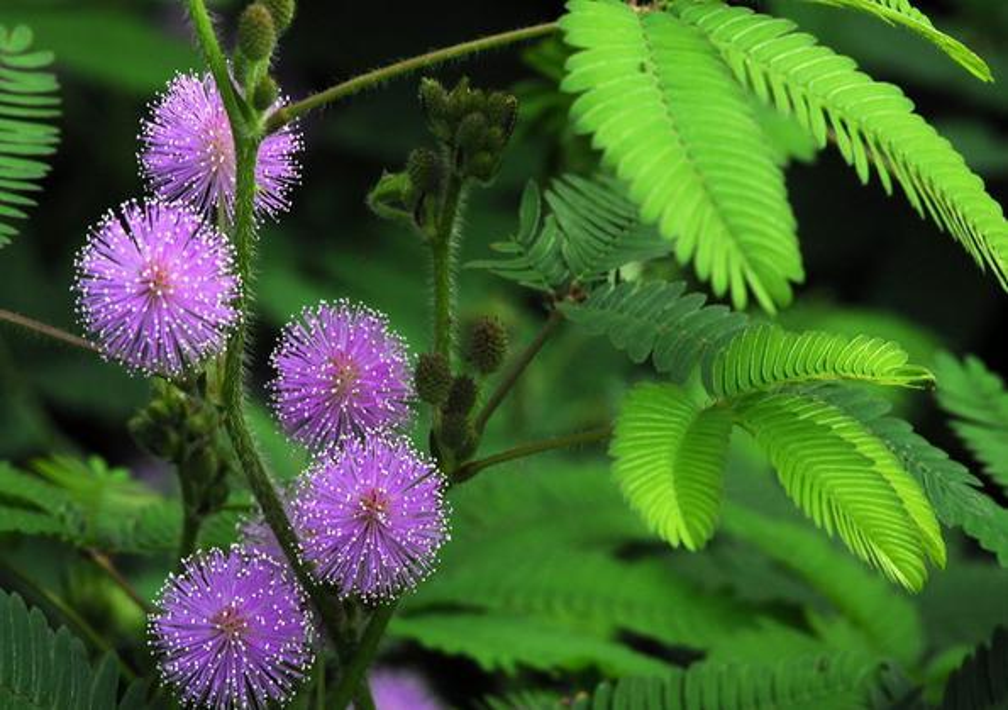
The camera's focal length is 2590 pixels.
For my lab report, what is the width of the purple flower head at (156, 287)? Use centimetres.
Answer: About 2.0 centimeters.
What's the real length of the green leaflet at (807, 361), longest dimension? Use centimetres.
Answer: About 2.5 centimeters.
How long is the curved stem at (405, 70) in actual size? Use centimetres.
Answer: About 3.6 centimeters.
